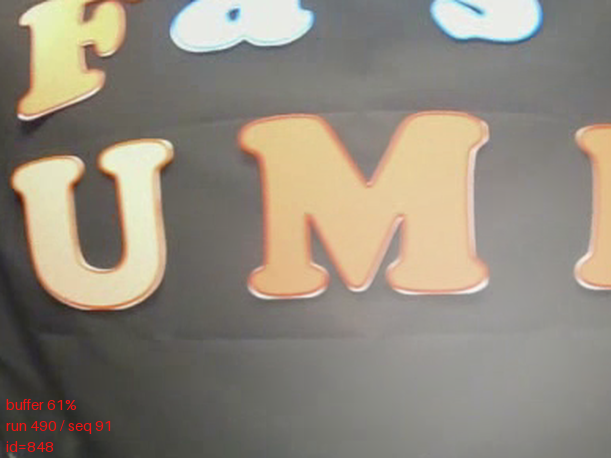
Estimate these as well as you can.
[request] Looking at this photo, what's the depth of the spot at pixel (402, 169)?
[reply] 81.0 centimetres
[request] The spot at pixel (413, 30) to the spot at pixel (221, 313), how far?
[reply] 64.3 centimetres
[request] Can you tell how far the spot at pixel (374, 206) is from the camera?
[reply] 81.6 centimetres
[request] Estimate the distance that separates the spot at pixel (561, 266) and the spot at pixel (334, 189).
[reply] 39.8 centimetres
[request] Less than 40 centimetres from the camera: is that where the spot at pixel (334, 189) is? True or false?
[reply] false
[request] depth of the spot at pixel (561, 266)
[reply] 78.0 centimetres
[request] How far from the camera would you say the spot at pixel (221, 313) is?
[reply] 85.7 centimetres
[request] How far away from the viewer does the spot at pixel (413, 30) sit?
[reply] 80.6 centimetres
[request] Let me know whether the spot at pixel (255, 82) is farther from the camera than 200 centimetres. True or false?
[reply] false
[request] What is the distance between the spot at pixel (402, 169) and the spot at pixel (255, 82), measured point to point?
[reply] 29.2 centimetres
